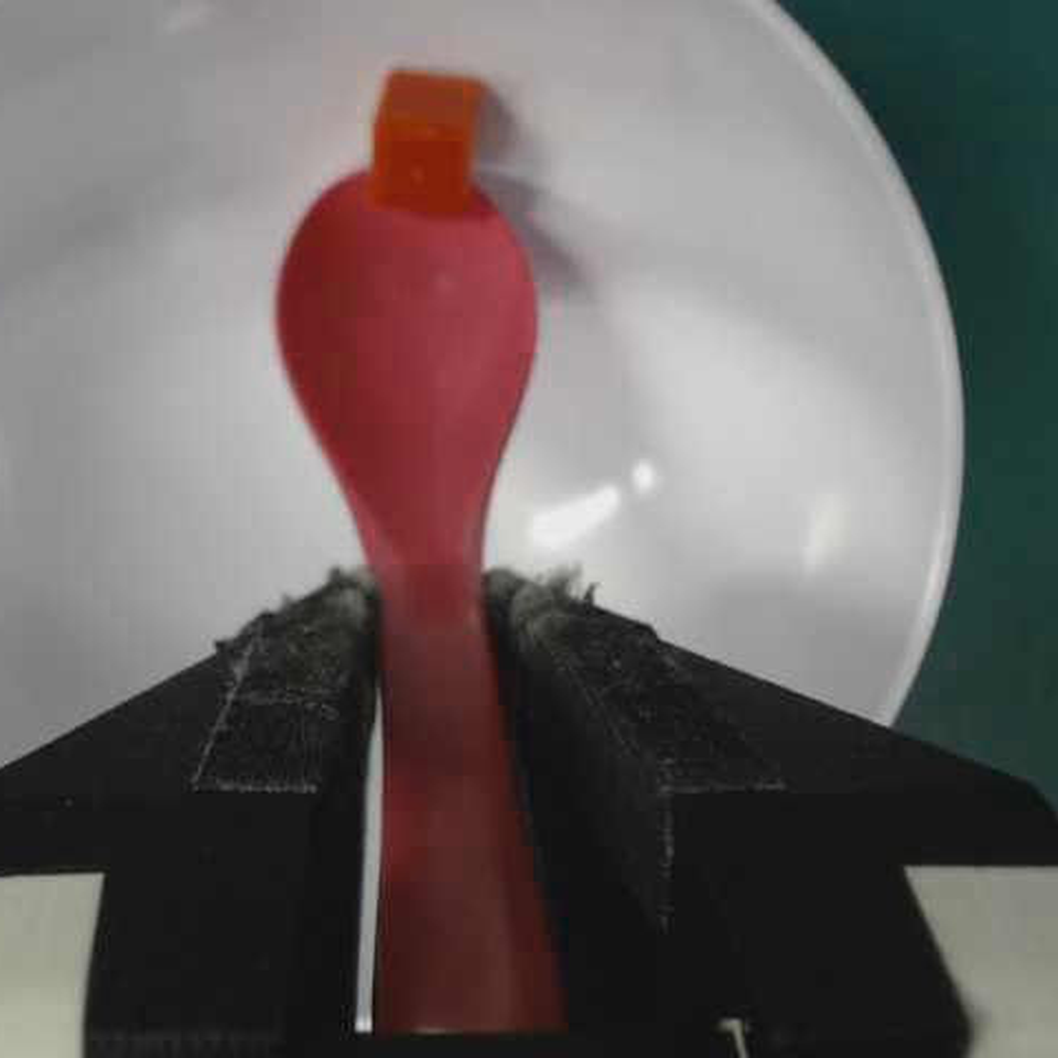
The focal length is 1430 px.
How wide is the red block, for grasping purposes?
The width across the red block works out to 14 mm.
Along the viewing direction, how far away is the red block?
The photo places the red block at a depth of 194 mm.
